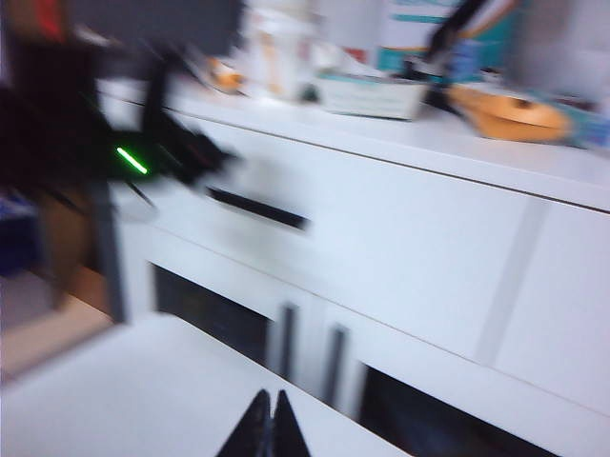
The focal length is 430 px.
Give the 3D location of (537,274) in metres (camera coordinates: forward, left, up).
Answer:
(0.388, -0.202, -0.042)

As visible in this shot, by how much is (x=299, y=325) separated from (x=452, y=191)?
0.282 metres

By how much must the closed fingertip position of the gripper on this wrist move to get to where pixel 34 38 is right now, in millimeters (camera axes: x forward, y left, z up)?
(193, 175, 163)

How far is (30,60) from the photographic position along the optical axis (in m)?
0.286

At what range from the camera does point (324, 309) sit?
54.7cm

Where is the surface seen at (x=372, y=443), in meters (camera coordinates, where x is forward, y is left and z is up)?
(0.496, -0.070, -0.246)

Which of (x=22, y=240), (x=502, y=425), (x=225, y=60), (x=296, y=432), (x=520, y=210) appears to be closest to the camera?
(x=296, y=432)

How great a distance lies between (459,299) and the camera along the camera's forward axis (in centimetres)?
43.8

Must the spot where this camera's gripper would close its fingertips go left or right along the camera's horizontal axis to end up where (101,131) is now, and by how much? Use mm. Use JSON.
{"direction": "left", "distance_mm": 147}

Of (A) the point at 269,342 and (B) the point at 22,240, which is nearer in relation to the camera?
(A) the point at 269,342

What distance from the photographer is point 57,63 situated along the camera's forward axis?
0.965 feet

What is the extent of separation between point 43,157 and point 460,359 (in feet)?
1.398

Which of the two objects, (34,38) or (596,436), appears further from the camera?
(596,436)

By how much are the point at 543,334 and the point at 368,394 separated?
240mm

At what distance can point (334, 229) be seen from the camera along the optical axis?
0.493 m

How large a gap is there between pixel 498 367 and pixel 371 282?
0.504ft

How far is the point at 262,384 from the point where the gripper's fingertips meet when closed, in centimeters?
50.3

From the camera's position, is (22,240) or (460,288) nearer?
(460,288)

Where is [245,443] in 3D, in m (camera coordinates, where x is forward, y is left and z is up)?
(0.077, 0.012, -0.038)

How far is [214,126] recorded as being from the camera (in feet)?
1.764

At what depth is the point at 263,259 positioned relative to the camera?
57.6 centimetres

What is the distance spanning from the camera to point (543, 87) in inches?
25.50

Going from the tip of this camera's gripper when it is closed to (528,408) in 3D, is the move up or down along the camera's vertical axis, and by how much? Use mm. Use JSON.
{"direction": "down", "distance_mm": 146}

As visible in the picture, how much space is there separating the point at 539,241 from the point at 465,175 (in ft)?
0.277

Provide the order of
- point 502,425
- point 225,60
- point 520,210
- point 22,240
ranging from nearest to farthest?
point 520,210 < point 502,425 < point 225,60 < point 22,240

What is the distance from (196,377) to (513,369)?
37.9 cm

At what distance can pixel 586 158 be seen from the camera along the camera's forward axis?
41.3 cm
